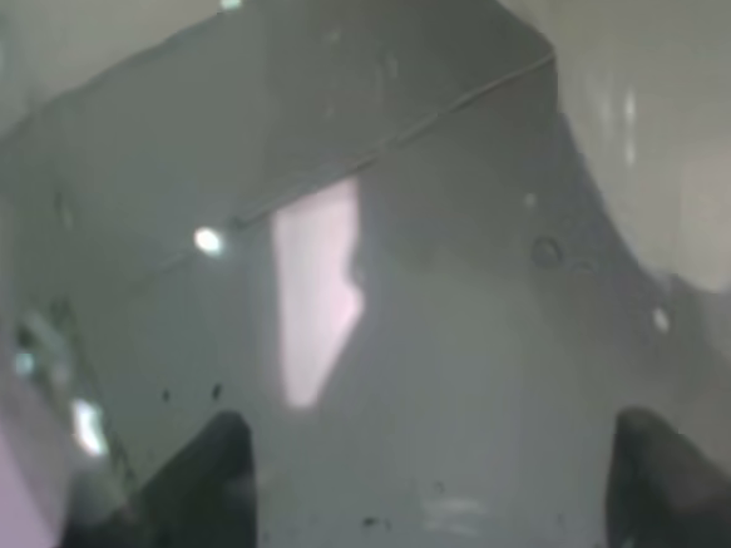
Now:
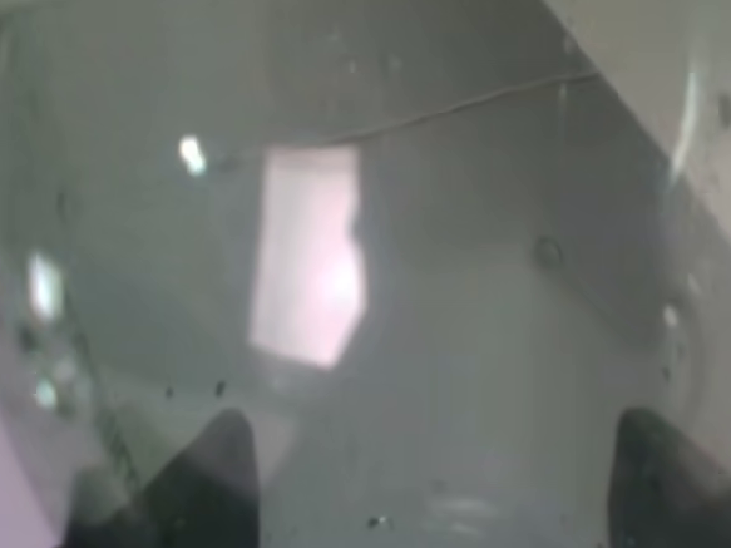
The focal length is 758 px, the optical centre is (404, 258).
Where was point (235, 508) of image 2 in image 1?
on the gripper
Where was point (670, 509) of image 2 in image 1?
on the gripper
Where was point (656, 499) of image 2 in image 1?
on the gripper
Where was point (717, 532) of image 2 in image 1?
on the gripper
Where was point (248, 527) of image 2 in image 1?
on the gripper
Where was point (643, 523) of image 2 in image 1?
on the gripper
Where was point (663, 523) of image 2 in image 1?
on the gripper
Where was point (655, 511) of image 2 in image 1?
on the gripper
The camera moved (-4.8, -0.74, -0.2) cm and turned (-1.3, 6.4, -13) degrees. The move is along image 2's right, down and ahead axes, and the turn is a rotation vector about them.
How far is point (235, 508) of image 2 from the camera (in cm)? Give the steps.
Same point in image 1: it moves with the camera, so can't triangulate
Depth: about 11.1 cm
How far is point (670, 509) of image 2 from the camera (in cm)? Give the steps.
Same point in image 1: it moves with the camera, so can't triangulate
Depth: about 9.8 cm
